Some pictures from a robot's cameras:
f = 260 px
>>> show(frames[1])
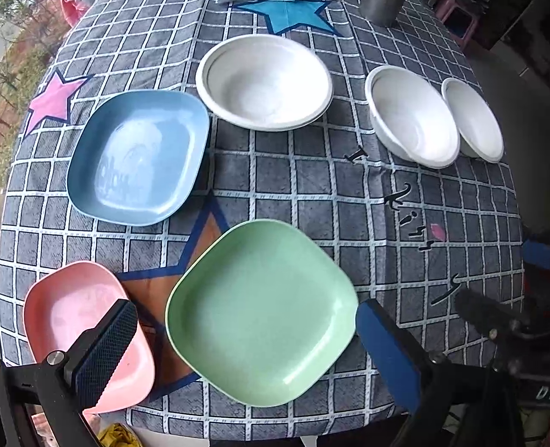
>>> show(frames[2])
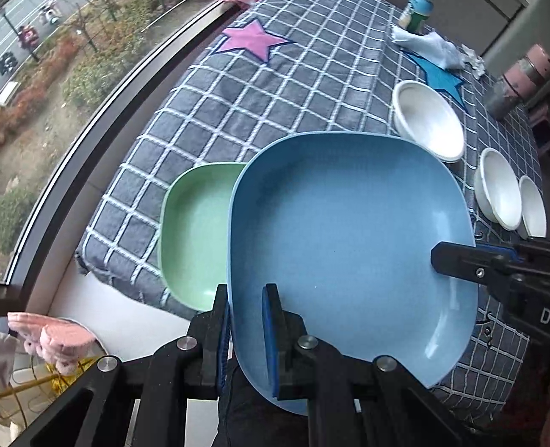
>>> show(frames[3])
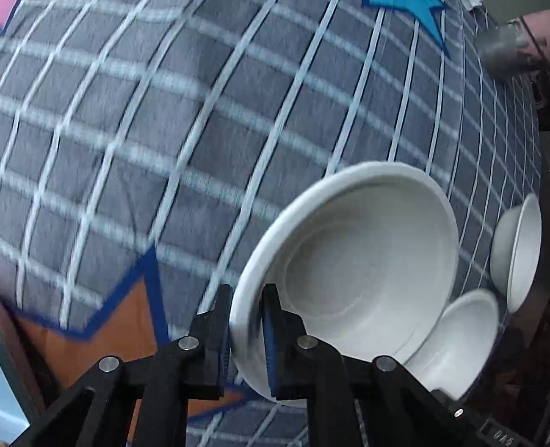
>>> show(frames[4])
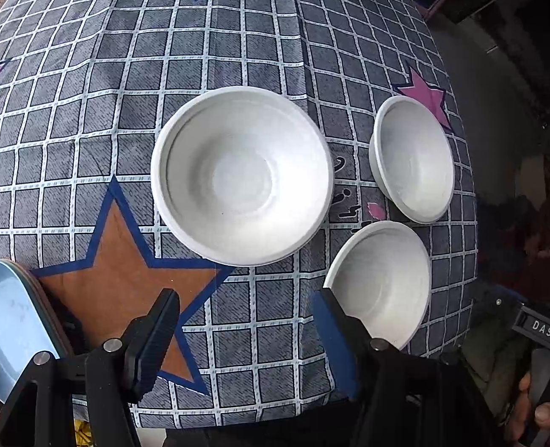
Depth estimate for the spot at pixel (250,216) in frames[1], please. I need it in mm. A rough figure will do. around 252 mm
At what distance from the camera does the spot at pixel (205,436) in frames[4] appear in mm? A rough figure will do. around 186 mm
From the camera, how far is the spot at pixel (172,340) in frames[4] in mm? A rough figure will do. around 190 mm
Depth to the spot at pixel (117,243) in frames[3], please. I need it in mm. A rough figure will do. around 114 mm
